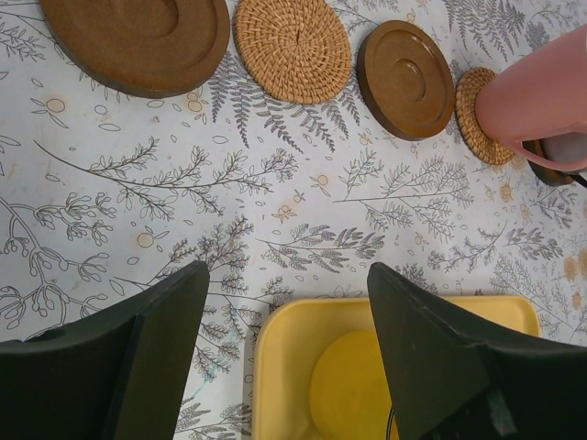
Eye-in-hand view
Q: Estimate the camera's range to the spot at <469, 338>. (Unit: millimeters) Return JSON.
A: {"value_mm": 72}
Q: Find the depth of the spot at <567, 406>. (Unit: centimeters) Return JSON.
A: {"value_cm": 4.7}
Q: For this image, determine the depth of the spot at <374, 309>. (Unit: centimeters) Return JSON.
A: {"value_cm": 13.9}
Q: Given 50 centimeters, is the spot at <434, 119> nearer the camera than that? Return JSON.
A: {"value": true}
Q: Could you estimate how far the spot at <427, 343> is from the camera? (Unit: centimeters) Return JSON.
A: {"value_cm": 8.5}
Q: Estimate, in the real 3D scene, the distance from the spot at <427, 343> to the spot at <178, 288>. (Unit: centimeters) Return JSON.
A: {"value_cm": 7.4}
